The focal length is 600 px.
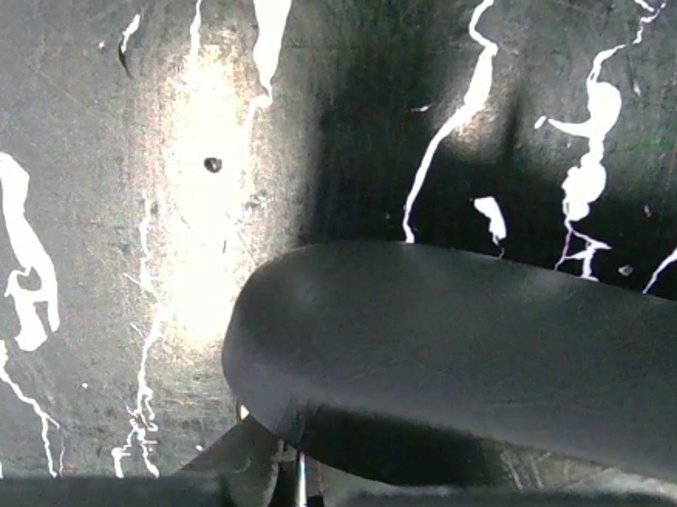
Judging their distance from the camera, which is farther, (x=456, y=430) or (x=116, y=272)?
(x=116, y=272)

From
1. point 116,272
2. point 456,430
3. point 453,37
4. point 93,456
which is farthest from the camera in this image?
point 93,456

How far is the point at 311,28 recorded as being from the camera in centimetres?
12.2

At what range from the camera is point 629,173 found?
13.1cm

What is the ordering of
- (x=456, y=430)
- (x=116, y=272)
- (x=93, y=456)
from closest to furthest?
(x=456, y=430), (x=116, y=272), (x=93, y=456)

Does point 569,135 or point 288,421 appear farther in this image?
point 569,135

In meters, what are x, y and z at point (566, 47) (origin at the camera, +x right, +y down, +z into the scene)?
(0.044, -0.040, 0.122)

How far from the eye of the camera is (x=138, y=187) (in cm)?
13.6

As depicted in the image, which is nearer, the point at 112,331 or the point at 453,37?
the point at 453,37

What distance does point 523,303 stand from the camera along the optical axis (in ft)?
0.321

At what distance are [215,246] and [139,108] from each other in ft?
0.112

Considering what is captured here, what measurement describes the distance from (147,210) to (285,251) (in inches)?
1.29

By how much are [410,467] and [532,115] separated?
78mm

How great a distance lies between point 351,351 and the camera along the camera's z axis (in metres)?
0.088

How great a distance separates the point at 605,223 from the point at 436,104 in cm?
4.6

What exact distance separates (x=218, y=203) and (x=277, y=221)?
1.4cm

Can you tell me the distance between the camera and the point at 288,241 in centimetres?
14.0

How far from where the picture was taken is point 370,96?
0.126 m

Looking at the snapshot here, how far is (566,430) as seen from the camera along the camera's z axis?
0.264ft

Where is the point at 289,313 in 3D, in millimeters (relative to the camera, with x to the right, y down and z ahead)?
(-8, 9, 95)

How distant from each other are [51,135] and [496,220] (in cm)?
10.0

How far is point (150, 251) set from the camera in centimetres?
14.2

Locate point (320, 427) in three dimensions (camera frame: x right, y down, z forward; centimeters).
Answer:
(-0.3, 2.6, 8.7)
